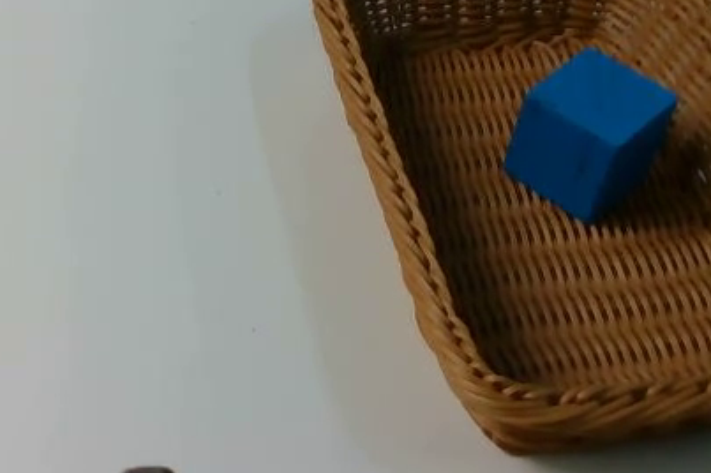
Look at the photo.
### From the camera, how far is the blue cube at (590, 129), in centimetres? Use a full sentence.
The camera is separated from the blue cube at (590, 129) by 48.2 centimetres.

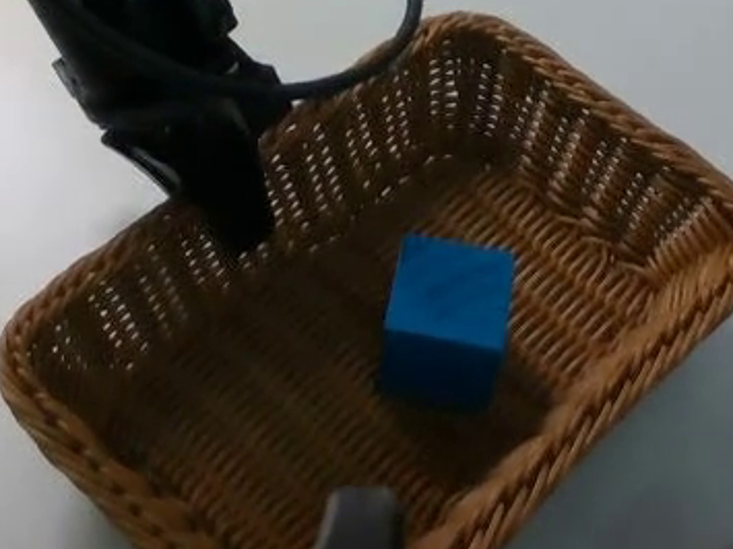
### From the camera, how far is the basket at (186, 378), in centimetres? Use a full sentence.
The camera is separated from the basket at (186, 378) by 55.4 centimetres.

